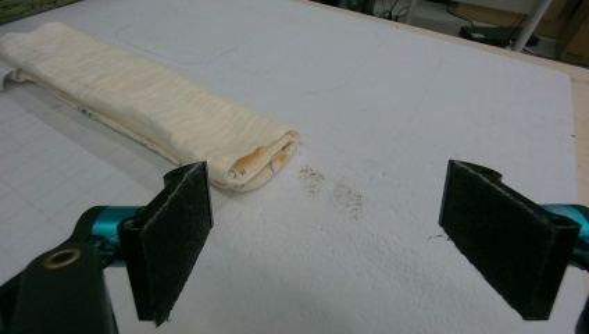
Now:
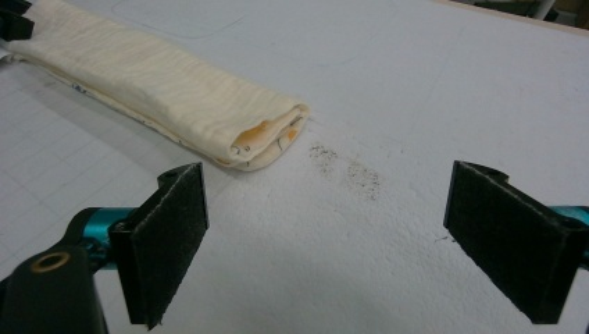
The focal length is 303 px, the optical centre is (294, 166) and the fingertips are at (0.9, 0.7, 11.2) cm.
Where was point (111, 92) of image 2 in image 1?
[117, 117]
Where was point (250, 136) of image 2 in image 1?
[245, 161]
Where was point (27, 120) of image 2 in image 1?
[35, 141]
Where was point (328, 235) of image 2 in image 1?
[314, 252]
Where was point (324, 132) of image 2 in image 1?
[313, 156]
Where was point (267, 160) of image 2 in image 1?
[260, 182]
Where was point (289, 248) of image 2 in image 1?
[279, 263]
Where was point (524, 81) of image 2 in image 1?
[497, 109]
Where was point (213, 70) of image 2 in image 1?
[211, 97]
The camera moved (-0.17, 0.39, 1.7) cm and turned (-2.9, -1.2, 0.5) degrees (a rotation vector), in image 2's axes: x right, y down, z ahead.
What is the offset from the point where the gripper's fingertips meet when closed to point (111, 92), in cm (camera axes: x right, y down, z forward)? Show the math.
Same point in image 1: (117, 117)
Lens distortion: small
Corrected for the turn = (117, 117) rotated by (2.9, 1.2, -0.5) degrees = (123, 103)
Shift in x = 123 - 111 = 12 px
Pixels from centre = 123 - 294 = -171 px
Depth = (focal length × move right - pixels from centre × move ahead) / shift = (303 × (-0.17) - (-171) × 1.7) / 12 = (-51.51 - (-290.7)) / 12 = 239.19 / 12 = 19.9 cm
Right of the camera = (x - centre x) × depth / focal length = (111 - 294) × 19.9 / 303 = -12.0 cm
Down from the camera = (y - centre y) × depth / focal length = (92 - 166) × 19.9 / 303 = -4.9 cm
From the fingertips = (right, down, depth) - fingertips = (-12.0, -4.9, 19.9) - (0.9, 0.7, 11.2) = (-12.9, -5.6, 8.7) cm
Between the fingers? no
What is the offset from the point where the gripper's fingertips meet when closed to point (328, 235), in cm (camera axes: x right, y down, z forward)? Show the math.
Same point in image 1: (314, 252)
Lens distortion: small
Corrected for the turn = (314, 252) rotated by (2.9, 1.2, -0.5) degrees = (321, 236)
Shift in x = 321 - 328 = -7 px, too small to triangulate
Estimated depth ≈ 15.3 cm
Right of the camera = (x - centre x) × depth / focal length = (328 - 294) × 15.3 / 303 = 1.7 cm
Down from the camera = (y - centre y) × depth / focal length = (235 - 166) × 15.3 / 303 = 3.5 cm
From the fingertips = (right, down, depth) - fingertips = (1.7, 3.5, 15.3) - (0.9, 0.7, 11.2) = (0.8, 2.8, 4.1) cm
Between the fingers? no
